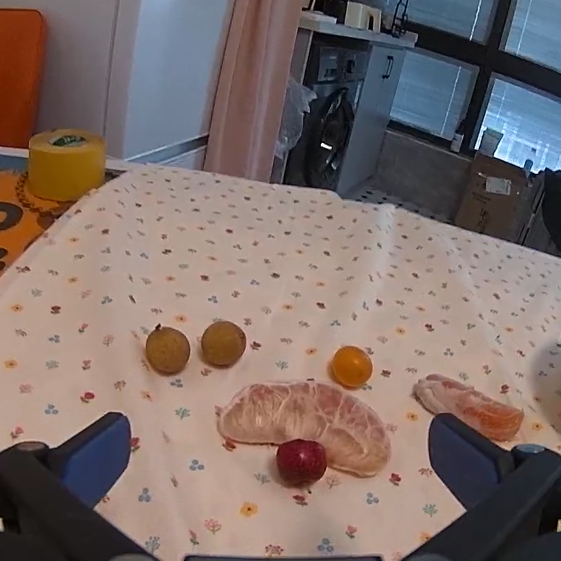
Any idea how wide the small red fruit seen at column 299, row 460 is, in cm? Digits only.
2.3
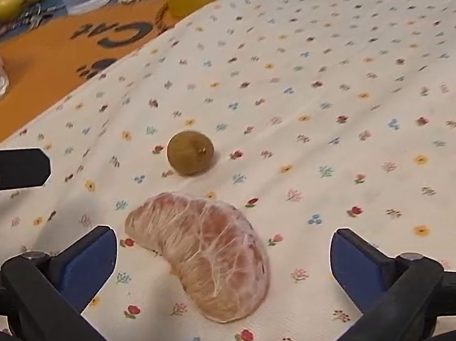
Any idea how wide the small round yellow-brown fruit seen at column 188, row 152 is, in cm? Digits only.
2.9
